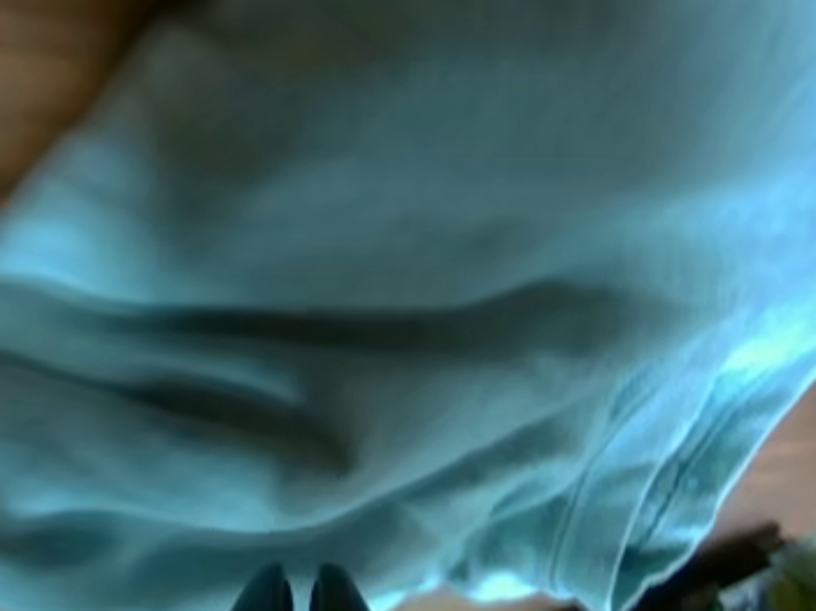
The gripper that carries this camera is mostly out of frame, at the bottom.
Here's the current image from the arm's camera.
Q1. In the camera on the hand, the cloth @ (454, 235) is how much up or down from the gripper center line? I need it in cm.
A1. 3.2 centimetres up

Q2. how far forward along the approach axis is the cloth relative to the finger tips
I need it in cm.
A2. Approx. 4.7 centimetres

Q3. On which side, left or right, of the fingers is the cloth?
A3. Right

